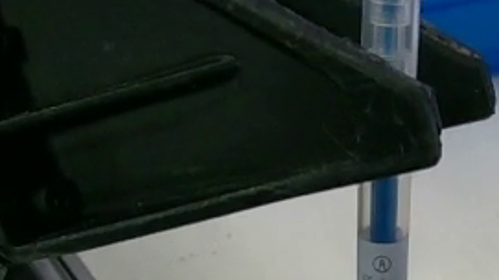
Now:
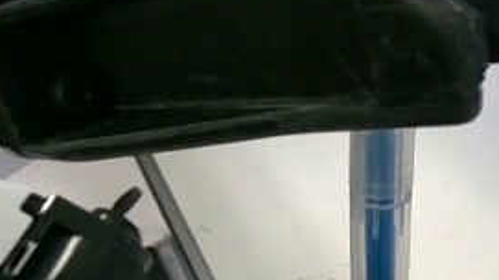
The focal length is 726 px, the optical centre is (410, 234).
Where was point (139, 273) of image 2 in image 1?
out of view
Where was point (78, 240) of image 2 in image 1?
out of view
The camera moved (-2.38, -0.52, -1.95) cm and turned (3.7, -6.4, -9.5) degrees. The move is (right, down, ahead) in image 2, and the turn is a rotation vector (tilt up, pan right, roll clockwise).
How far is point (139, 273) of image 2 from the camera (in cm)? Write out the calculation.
In image 1: out of view, so can't triangulate
Estimated depth: about 43.3 cm
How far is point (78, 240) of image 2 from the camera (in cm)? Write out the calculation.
In image 1: out of view, so can't triangulate
Estimated depth: about 40.7 cm
